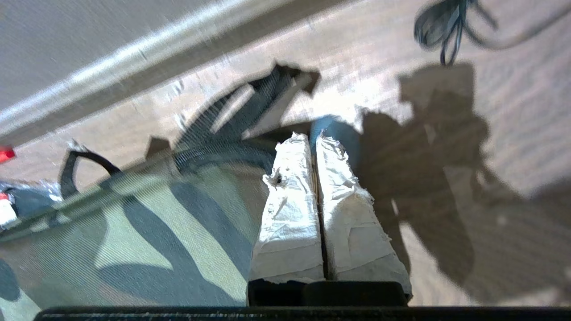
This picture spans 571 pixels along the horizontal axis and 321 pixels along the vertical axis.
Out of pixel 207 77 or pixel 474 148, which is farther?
pixel 207 77

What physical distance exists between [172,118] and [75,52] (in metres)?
0.130

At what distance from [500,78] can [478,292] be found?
0.216 meters

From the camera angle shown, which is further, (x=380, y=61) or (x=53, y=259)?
(x=380, y=61)

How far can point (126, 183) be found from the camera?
0.626ft

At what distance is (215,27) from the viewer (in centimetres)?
28.7

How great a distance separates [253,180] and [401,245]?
0.716 feet

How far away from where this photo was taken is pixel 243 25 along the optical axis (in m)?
0.292

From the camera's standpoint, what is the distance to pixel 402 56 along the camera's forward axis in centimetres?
28.9

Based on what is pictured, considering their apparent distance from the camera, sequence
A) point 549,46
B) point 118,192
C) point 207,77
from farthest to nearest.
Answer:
point 207,77
point 549,46
point 118,192

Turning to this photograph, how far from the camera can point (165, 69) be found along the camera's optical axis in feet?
1.131

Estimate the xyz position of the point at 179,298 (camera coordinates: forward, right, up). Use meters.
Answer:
(0.194, -0.073, -0.094)

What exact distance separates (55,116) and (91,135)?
0.049m

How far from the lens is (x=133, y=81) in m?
0.353

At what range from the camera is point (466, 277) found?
0.972 feet

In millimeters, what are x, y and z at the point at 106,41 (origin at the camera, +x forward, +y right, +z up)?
(270, -170, 114)

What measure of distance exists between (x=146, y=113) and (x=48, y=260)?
0.233m

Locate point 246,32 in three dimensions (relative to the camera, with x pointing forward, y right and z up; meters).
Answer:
(0.305, -0.043, 0.137)

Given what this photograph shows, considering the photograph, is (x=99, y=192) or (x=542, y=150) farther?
(x=542, y=150)

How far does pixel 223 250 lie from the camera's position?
0.186 meters

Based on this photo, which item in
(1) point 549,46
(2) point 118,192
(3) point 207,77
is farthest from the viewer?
(3) point 207,77

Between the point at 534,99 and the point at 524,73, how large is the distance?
2.5cm

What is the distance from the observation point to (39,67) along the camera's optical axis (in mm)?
283
